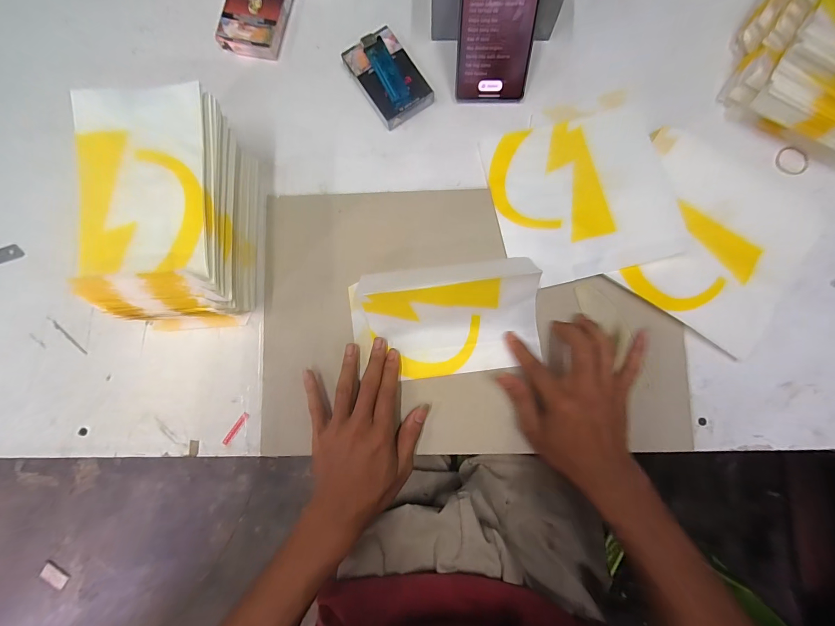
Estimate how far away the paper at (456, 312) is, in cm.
36.0
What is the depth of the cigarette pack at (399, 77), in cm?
39.2
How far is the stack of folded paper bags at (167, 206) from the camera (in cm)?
34.9
